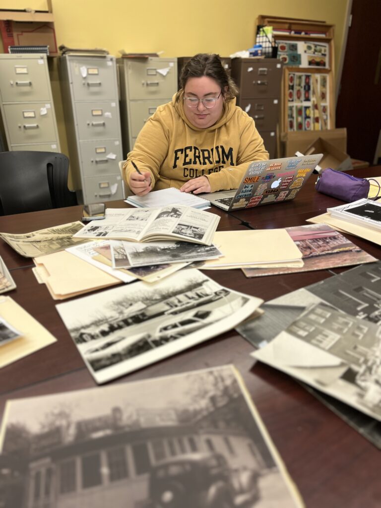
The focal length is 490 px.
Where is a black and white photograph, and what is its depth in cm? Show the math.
Location: (150, 320)
Edges: (72, 339), (260, 299)
Size in the image = sqrt((260 - 72)^2 + (339 - 299)^2) = 192 px
True size: about 33.3 cm
Distance from the camera = focal length * true size / size in the image = 490 * 33.3 / 192 = 85.0 cm
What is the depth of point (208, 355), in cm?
79.1
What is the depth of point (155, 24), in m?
3.01
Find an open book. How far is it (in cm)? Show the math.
Location: (154, 224)
Edges: (75, 234), (218, 222)
Size in the image = sqrt((218 - 75)^2 + (234 - 222)^2) = 144 px
True size: about 33.8 cm
Distance from the camera = focal length * true size / size in the image = 490 * 33.8 / 144 = 115.0 cm
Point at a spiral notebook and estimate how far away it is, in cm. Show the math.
Location: (167, 199)
Edges: (126, 199), (209, 202)
Size in the image = sqrt((209 - 126)^2 + (202 - 199)^2) = 83 px
True size: about 23.4 cm
Distance from the camera = focal length * true size / size in the image = 490 * 23.4 / 83 = 138.1 cm
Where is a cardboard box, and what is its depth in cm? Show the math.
Location: (309, 139)
Edges: (282, 144), (346, 135)
Size in the image = sqrt((346 - 282)^2 + (144 - 135)^2) = 65 px
True size: about 43.4 cm
Distance from the camera = focal length * true size / size in the image = 490 * 43.4 / 65 = 327.2 cm
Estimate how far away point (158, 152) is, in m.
1.64
